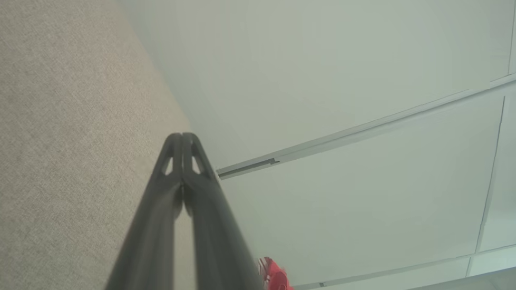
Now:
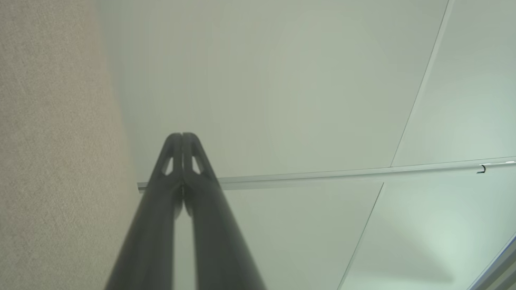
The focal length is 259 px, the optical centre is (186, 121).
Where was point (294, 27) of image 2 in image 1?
out of view
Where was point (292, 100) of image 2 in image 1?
[357, 36]
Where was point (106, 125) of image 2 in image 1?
[165, 117]
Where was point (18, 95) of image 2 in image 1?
[77, 107]
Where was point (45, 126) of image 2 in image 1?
[108, 128]
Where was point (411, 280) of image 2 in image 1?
out of view
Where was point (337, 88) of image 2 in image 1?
[408, 3]
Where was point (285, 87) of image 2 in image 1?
[344, 24]
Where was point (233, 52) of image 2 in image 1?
[273, 8]
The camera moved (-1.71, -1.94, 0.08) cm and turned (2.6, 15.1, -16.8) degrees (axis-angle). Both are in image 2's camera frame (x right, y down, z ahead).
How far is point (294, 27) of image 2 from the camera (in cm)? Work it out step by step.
In image 1: out of view, so can't triangulate
Depth by eye: about 73.3 cm
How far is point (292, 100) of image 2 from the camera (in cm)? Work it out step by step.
In image 1: (357, 36)
Lens distortion: small
Without the rotation = (357, 36) rotated by (-2.6, -15.1, 16.8) degrees = (284, 95)
Disparity in x = 284 - 292 = -8 px, too small to triangulate
Depth by eye: about 84.2 cm
